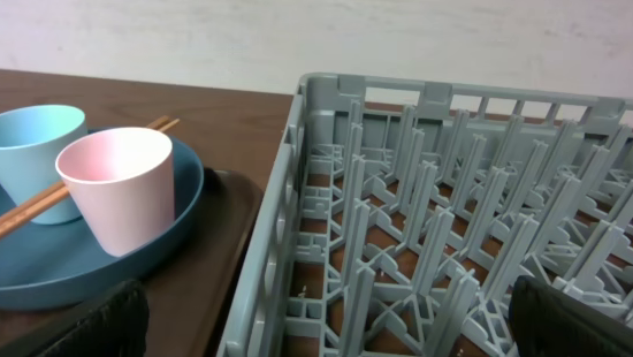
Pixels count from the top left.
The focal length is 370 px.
**Question:** How far off is the surface at [71, 207] from the surface at [576, 97] (cm)?
**Answer:** 49.6 centimeters

**Question:** From the camera's point of view, is the surface at [119, 150] more than 20 centimeters away? (Y/N)
**Answer:** Y

**Question:** what's the gap in depth from the surface at [287, 161] to the surface at [576, 97]
I need it in cm.
**Answer:** 13.6 centimeters

**Question:** How far does the surface at [396, 336] lie from the point of view of this shot (cm)?
**Answer:** 25.0 centimeters

